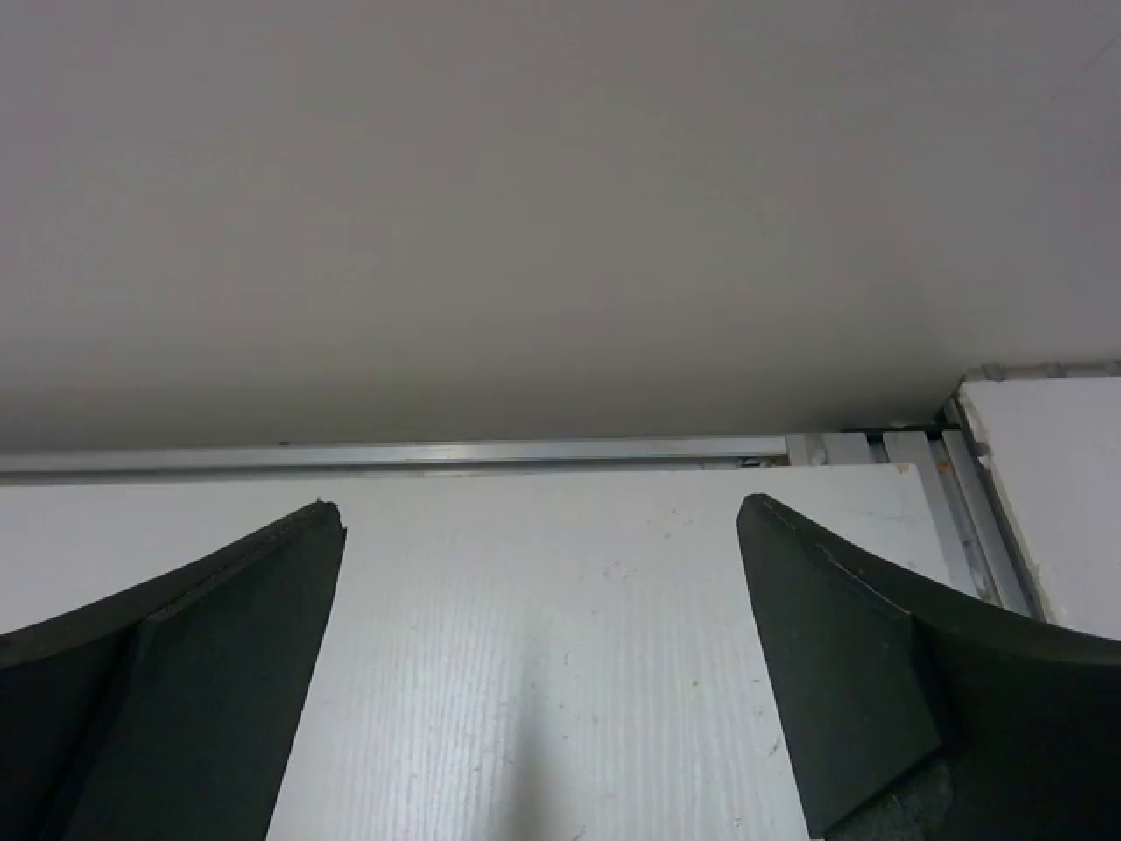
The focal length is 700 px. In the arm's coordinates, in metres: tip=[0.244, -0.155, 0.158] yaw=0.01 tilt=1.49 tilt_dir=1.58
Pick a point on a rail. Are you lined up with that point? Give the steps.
Rail: pixel (438, 454)
Where the gripper would land, going straight down: (576, 688)
Error right in the image ~ -0.065 m
Error up in the image ~ 0.113 m
Image right, in the arm's axes = (cos(yaw), sin(yaw)) = (cos(0.01), sin(0.01)) = (1.000, 0.010)
Image up, in the arm's axes = (-sin(yaw), cos(yaw)) = (-0.010, 1.000)
Move = error right * image right + error up * image up = -0.065 * (1.000, 0.010) + 0.113 * (-0.010, 1.000) = (-0.066, 0.112) m
Goal = tip + move = (0.244, -0.155) + (-0.066, 0.112) = (0.178, -0.043) m
Length of the move = sqrt((-0.066)**2 + 0.112**2) = 0.130 m
Lined up (within 0.02 m)? 0.130 >= 0.02, so no
